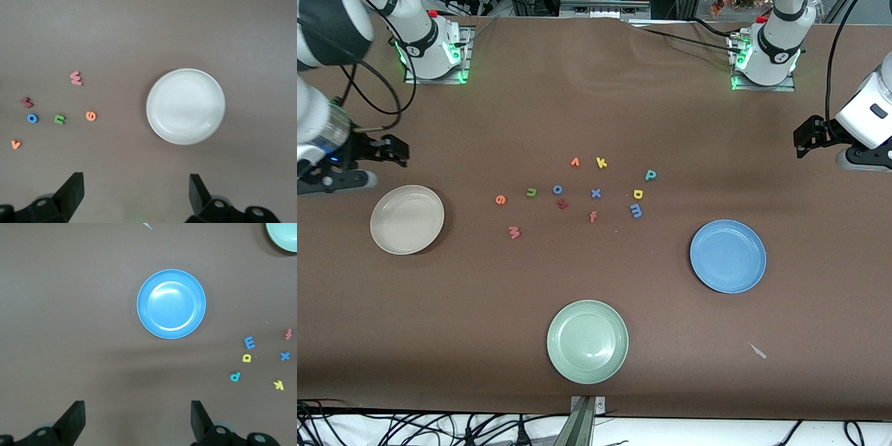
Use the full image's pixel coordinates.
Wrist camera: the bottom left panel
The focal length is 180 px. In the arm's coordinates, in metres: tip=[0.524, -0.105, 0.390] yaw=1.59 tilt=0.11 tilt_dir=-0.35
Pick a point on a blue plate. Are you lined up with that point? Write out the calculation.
Blue plate: pixel (172, 303)
Where the gripper would land: (151, 333)
Error right in the picture ≈ 0.062 m
Error up in the picture ≈ 0.086 m
Picture right, in the arm's axes = (cos(yaw), sin(yaw)) = (cos(1.59), sin(1.59)) = (-0.019, 1.000)
Picture up, in the arm's axes = (-sin(yaw), cos(yaw)) = (-1.000, -0.019)
Move = error right × picture right + error up × picture up = 0.062 × (-0.019, 1.000) + 0.086 × (-1.000, -0.019) = (-0.087, 0.060) m
New position = tip + move = (0.524, -0.105) + (-0.087, 0.060) = (0.437, -0.045) m
Distance to move = √((-0.087)² + 0.060²) = 0.106 m
Lined up (within 0.02 m)? 0.106 ≥ 0.02, so no
